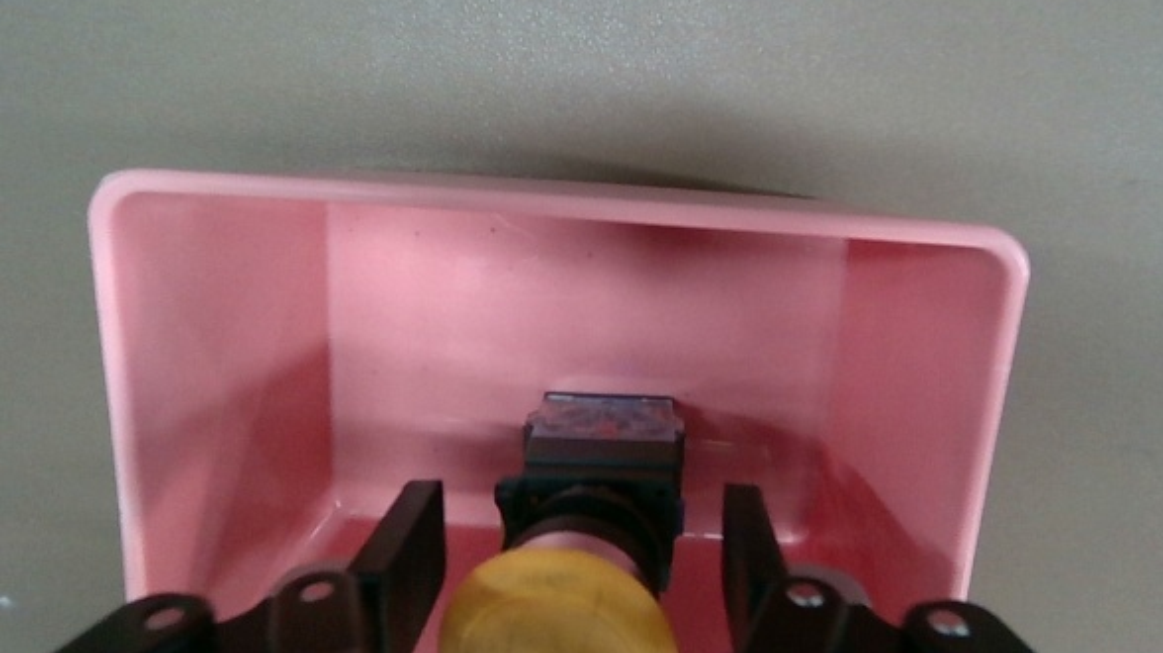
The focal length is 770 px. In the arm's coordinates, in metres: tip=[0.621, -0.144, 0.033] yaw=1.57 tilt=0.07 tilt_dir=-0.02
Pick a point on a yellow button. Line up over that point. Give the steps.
Yellow button: at (550, 630)
Where the gripper would land: (587, 525)
Error right in the image ≈ -0.003 m
Error up in the image ≈ 0.010 m (measured in the arm's xy plane; from this camera angle, the point appears below the landing spot)
Image right, in the arm's axes = (cos(yaw), sin(yaw)) = (cos(1.57), sin(1.57)) = (0.001, 1.000)
Image up, in the arm's axes = (-sin(yaw), cos(yaw)) = (-1.000, 0.001)
Move = error right × image right + error up × image up = -0.003 × (0.001, 1.000) + 0.010 × (-1.000, 0.001) = (-0.010, -0.003) m
Target = tip + move = (0.621, -0.144) + (-0.010, -0.003) = (0.611, -0.147) m
Length of the move = √((-0.010)² + (-0.003)²) = 0.010 m
Lined up to begin with (within 0.02 m)? 0.010 < 0.02, so yes
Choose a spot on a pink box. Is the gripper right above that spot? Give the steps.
Pink box: at (323, 341)
Where the gripper would land: (587, 525)
Error right in the image ≈ -0.065 m
Error up in the image ≈ 0.033 m
Image right, in the arm's axes = (cos(yaw), sin(yaw)) = (cos(1.57), sin(1.57)) = (0.001, 1.000)
Image up, in the arm's axes = (-sin(yaw), cos(yaw)) = (-1.000, 0.001)
Move = error right × image right + error up × image up = -0.065 × (0.001, 1.000) + 0.033 × (-1.000, 0.001) = (-0.033, -0.065) m
Target = tip + move = (0.621, -0.144) + (-0.033, -0.065) = (0.588, -0.209) m
Length of the move = √((-0.033)² + (-0.065)²) = 0.073 m
Lined up (within 0.02 m)? 0.073 ≥ 0.02, so no
